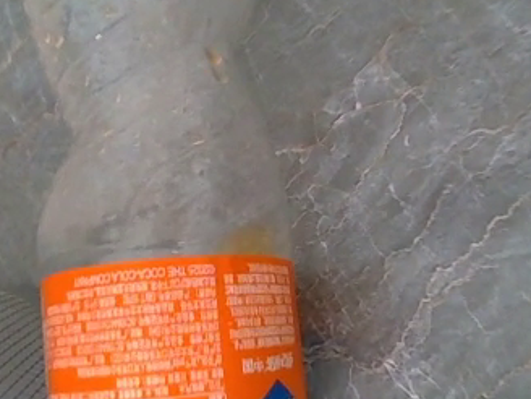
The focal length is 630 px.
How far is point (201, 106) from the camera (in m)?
0.17
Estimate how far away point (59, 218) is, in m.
0.17
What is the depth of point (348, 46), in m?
0.20
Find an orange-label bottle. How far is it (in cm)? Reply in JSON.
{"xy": [177, 370], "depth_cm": 14.7}
